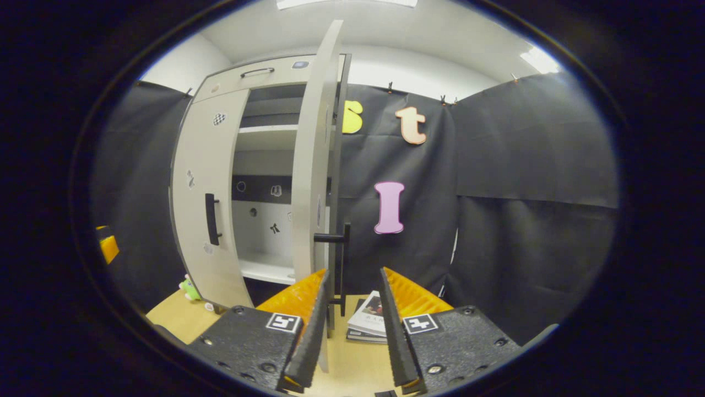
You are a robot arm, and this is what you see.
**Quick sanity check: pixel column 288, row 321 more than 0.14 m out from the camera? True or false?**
false

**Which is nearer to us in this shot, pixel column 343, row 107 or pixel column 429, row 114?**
pixel column 343, row 107

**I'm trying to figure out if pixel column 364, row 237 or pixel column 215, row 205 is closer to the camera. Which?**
pixel column 215, row 205

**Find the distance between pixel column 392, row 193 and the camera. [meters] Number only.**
0.924

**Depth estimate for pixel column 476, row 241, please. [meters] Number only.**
0.789

